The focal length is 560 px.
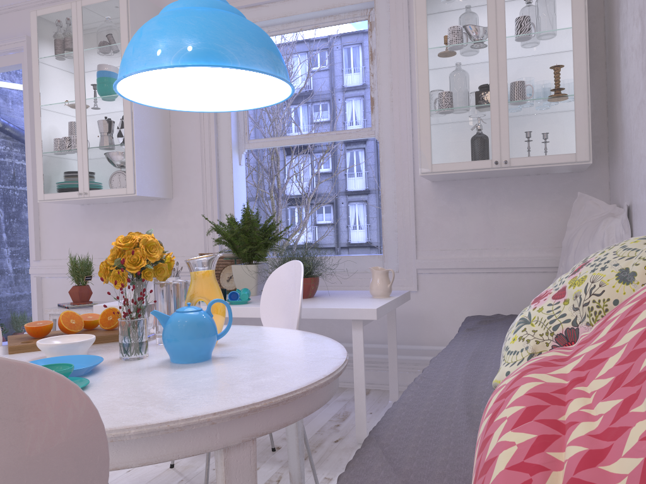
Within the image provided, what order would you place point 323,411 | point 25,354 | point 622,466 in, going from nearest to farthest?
point 622,466, point 25,354, point 323,411

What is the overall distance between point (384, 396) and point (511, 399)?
2.59 meters

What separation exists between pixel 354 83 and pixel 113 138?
5.22ft

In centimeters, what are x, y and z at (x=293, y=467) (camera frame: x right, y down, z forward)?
(-9, 73, 180)

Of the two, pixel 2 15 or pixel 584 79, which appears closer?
pixel 584 79

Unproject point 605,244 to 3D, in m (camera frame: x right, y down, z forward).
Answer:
(1.27, 0.01, 2.50)

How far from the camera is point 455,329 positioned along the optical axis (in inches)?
129

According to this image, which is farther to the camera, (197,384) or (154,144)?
(154,144)

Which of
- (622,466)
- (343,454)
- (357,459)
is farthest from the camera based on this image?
(343,454)

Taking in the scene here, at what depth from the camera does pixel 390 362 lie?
3.07 m

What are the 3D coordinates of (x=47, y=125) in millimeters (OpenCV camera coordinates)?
(-1858, -786, 3776)

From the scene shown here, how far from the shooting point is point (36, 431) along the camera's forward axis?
0.61 m

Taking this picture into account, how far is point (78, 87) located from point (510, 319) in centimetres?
304

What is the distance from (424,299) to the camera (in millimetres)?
3329

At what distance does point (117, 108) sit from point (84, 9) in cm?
71

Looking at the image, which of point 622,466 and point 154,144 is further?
point 154,144

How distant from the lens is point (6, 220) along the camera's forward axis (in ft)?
16.7

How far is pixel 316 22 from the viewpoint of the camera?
12.0 feet

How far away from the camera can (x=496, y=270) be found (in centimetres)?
317

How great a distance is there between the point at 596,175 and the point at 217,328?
2.33m

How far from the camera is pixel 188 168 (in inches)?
152

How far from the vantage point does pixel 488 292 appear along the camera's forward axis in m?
3.20

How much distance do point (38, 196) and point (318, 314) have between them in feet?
7.94
